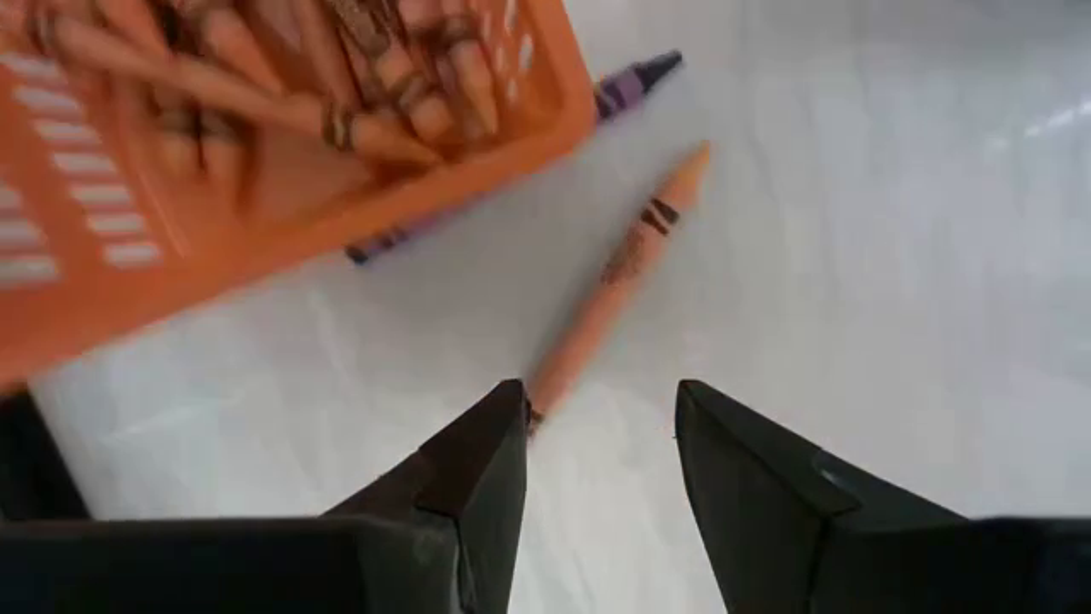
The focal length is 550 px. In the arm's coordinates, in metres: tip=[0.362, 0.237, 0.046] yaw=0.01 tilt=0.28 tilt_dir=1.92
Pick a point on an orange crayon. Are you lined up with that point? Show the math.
Orange crayon: pixel (617, 282)
Going straight down, the gripper lands at: (602, 373)
Gap right in the picture ~ 0.003 m
Gap up in the picture ~ 0.024 m
Picture right, in the arm's axes = (cos(yaw), sin(yaw)) = (cos(0.01), sin(0.01)) = (1.000, 0.010)
Picture up, in the arm's axes = (-sin(yaw), cos(yaw)) = (-0.010, 1.000)
Move = gap right * picture right + gap up * picture up = 0.003 * (1.000, 0.010) + 0.024 * (-0.010, 1.000) = (0.003, 0.024) m
New position = tip + move = (0.362, 0.237) + (0.003, 0.024) = (0.365, 0.261) m
Distance to move = sqrt(0.003**2 + 0.024**2) = 0.024 m
Lined up (within 0.02 m)? 0.024 >= 0.02, so no
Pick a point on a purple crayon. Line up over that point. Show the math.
Purple crayon: pixel (634, 82)
Going straight down, the gripper lands at: (602, 373)
Gap right in the picture ~ 0.008 m
Gap up in the picture ~ 0.072 m
Picture right, in the arm's axes = (cos(yaw), sin(yaw)) = (cos(0.01), sin(0.01)) = (1.000, 0.010)
Picture up, in the arm's axes = (-sin(yaw), cos(yaw)) = (-0.010, 1.000)
Move = gap right * picture right + gap up * picture up = 0.008 * (1.000, 0.010) + 0.072 * (-0.010, 1.000) = (0.007, 0.072) m
New position = tip + move = (0.362, 0.237) + (0.007, 0.072) = (0.369, 0.309) m
Distance to move = sqrt(0.007**2 + 0.072**2) = 0.072 m
Already lined up (within 0.02 m)? 0.072 >= 0.02, so no
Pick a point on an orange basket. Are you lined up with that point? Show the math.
Orange basket: pixel (205, 154)
Going straight down, the gripper lands at: (602, 373)
Gap right in the picture ~ -0.093 m
Gap up in the picture ~ 0.055 m
Picture right, in the arm's axes = (cos(yaw), sin(yaw)) = (cos(0.01), sin(0.01)) = (1.000, 0.010)
Picture up, in the arm's axes = (-sin(yaw), cos(yaw)) = (-0.010, 1.000)
Move = gap right * picture right + gap up * picture up = -0.093 * (1.000, 0.010) + 0.055 * (-0.010, 1.000) = (-0.094, 0.054) m
New position = tip + move = (0.362, 0.237) + (-0.094, 0.054) = (0.268, 0.291) m
Distance to move = sqrt((-0.094)**2 + 0.054**2) = 0.108 m
Lined up (within 0.02 m)? 0.108 >= 0.02, so no
